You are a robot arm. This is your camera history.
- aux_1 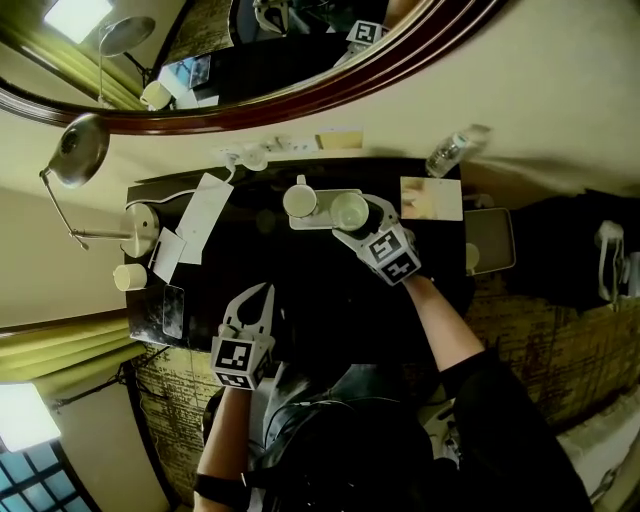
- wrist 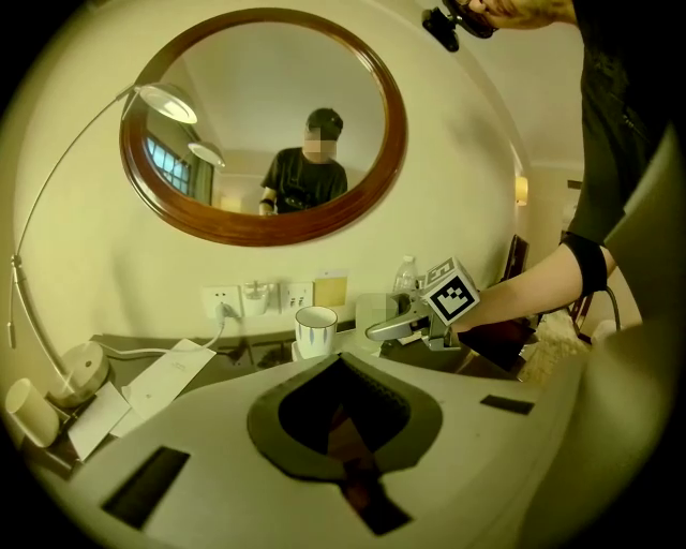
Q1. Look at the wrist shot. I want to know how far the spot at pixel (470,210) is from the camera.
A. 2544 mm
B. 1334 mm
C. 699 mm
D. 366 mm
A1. C

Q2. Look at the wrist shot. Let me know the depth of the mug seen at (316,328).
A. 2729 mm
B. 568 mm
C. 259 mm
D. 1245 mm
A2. C

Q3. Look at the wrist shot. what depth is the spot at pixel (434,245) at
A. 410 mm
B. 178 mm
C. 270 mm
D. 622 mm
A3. D

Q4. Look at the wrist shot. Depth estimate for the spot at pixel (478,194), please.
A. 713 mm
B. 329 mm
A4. A

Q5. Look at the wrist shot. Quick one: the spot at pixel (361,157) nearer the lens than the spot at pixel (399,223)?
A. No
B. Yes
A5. B

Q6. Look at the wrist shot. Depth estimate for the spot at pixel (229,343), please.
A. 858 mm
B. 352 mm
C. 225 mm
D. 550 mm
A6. B

